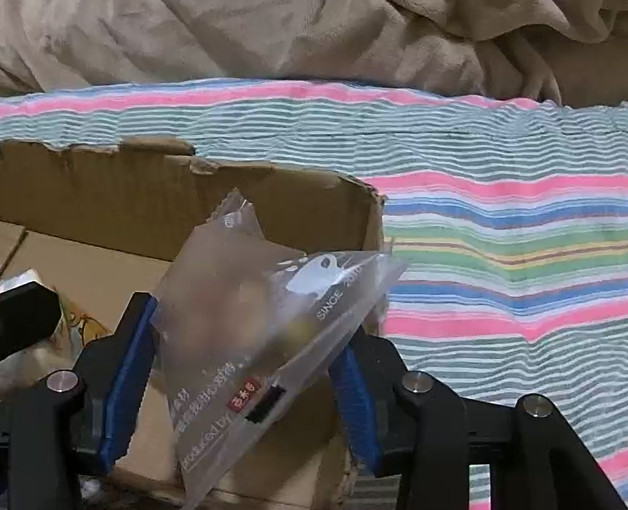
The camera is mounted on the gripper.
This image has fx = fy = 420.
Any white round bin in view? No.
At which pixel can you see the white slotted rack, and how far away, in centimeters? I can't see the white slotted rack here.
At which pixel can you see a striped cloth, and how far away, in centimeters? (551, 264), 22 centimeters
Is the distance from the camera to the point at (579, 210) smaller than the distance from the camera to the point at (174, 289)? No.
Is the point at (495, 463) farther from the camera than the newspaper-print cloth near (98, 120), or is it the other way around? I can't find the newspaper-print cloth in this picture.
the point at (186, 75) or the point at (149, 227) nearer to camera The point at (149, 227).
